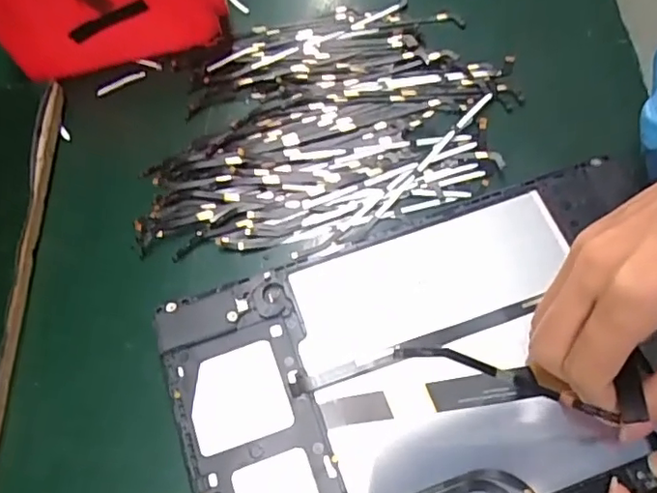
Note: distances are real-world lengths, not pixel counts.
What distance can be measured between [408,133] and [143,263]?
6.47 inches

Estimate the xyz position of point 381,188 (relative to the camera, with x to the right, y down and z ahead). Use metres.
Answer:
(0.029, -0.032, 0.329)

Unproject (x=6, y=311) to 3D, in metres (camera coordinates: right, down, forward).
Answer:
(-0.165, 0.034, 0.305)

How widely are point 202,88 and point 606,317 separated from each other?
0.28m

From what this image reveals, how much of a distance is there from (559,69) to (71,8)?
0.29 m

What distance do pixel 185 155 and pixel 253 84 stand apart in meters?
0.06

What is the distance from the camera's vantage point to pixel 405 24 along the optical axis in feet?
1.26

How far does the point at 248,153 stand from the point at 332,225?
0.221 feet

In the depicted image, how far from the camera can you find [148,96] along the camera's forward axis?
38.4 centimetres

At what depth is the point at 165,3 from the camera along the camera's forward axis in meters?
0.36

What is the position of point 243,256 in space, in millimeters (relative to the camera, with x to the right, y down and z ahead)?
(-45, 6, 318)

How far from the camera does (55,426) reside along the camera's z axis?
282mm

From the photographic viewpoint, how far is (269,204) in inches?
12.97

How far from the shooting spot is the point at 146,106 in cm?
38.1

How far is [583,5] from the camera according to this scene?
37.9 centimetres

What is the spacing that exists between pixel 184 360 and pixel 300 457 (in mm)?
70

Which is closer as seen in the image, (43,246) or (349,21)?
(43,246)

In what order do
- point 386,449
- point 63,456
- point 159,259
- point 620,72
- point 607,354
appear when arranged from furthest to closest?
point 620,72
point 159,259
point 63,456
point 386,449
point 607,354

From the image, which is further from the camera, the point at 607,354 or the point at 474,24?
the point at 474,24

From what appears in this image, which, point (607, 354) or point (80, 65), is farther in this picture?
point (80, 65)

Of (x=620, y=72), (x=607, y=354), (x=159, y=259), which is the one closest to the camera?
(x=607, y=354)

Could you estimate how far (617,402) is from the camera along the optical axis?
0.717ft

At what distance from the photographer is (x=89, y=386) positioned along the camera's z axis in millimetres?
290
